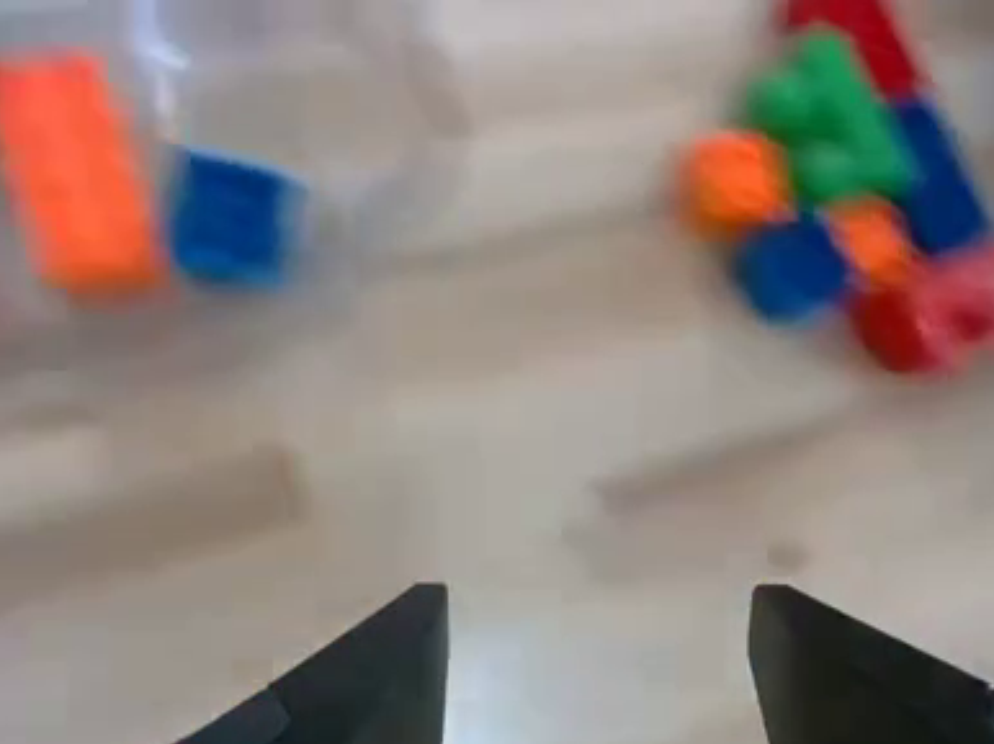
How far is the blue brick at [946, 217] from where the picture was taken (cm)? around 33 cm
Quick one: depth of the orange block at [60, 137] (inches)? around 9 in
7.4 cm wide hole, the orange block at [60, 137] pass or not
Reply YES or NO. YES
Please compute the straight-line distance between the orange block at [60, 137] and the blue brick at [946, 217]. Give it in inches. around 12 in
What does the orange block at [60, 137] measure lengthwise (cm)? around 7 cm
